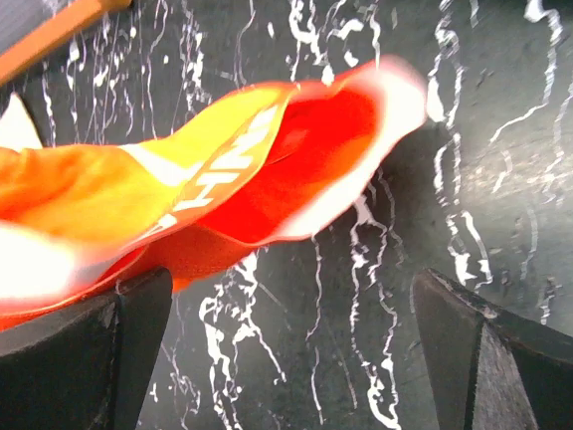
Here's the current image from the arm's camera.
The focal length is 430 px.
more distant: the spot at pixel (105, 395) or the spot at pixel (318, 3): spot at pixel (318, 3)
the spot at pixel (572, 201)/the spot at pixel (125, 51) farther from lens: spot at pixel (125, 51)
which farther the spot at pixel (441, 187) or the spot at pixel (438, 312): spot at pixel (441, 187)
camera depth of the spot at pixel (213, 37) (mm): 342
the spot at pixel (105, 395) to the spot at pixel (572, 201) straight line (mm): 235
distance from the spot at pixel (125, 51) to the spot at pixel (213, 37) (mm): 98
